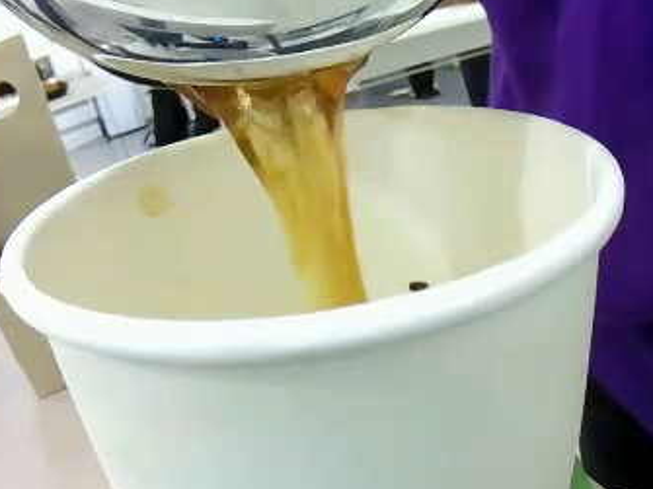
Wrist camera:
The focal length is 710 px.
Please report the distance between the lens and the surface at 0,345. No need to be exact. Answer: 54 cm
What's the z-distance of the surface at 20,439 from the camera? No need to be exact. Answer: 40 cm
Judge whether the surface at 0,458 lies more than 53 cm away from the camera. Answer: nope
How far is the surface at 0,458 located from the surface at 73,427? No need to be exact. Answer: 5 cm
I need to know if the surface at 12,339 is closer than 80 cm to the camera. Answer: yep
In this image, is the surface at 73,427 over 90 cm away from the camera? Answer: nope
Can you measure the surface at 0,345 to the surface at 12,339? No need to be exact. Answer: 12 cm
